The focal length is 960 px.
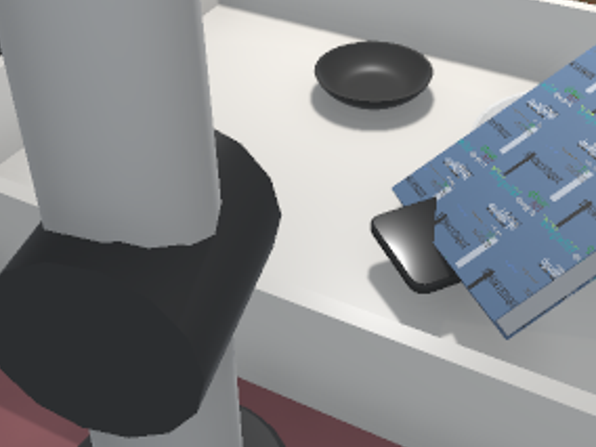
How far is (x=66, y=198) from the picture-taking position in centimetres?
31.8

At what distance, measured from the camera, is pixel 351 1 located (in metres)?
0.839

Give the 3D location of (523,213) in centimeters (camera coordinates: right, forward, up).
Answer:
(13.3, 56.8, 0.6)

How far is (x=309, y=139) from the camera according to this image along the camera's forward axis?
733 mm

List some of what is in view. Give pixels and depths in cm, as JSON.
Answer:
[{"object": "bowl", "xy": [374, 74], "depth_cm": 79.9}]

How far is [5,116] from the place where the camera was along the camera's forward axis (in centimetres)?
70.5

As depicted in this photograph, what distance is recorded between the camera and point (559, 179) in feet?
1.876

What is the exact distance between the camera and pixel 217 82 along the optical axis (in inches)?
31.54

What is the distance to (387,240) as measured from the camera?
59.7cm

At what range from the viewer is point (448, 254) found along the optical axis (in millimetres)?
579

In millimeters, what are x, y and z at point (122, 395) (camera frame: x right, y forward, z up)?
(-63, 352, -61)
